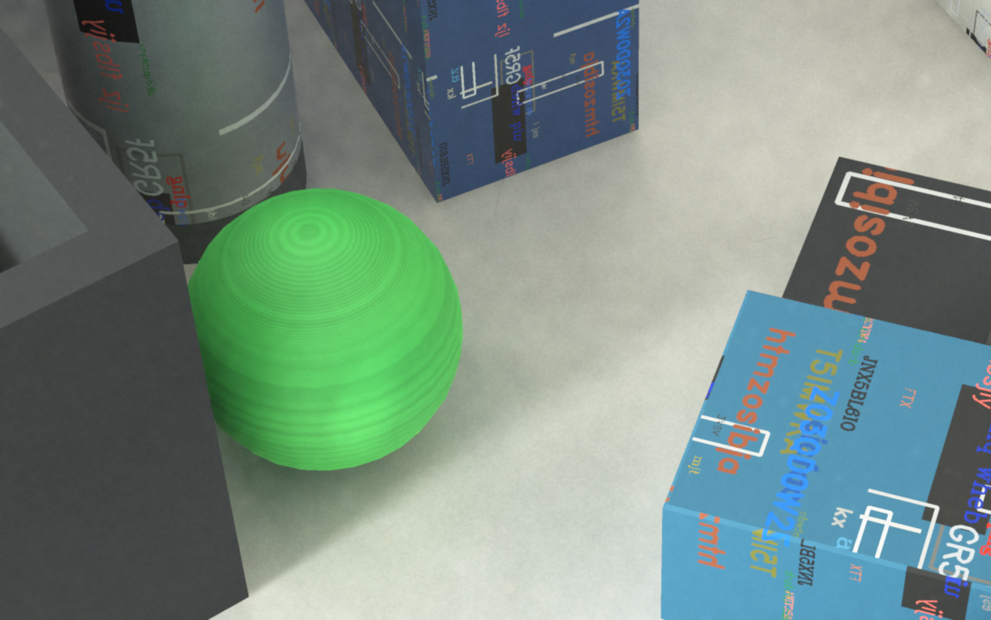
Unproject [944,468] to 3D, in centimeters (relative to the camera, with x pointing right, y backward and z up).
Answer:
(9.1, -49.6, -3.2)

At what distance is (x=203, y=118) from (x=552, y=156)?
10.3 centimetres

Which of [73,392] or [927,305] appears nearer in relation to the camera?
[73,392]

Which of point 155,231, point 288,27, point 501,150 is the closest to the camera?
point 155,231

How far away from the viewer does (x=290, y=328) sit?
1.800ft

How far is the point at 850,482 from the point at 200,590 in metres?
0.156

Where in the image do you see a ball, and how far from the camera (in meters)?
(325,328), 0.549 meters

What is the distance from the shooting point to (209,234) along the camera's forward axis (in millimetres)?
637

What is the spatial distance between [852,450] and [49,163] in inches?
6.84

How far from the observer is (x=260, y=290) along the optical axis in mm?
552

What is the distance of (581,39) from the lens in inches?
25.06

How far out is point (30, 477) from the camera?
501 mm

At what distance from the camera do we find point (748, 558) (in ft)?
1.625

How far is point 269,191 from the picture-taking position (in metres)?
0.639

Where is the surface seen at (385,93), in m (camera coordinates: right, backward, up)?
(-0.030, -0.664, 0.059)

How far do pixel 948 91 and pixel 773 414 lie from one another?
0.199 m

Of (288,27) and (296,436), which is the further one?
(288,27)

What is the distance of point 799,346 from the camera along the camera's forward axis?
520 mm
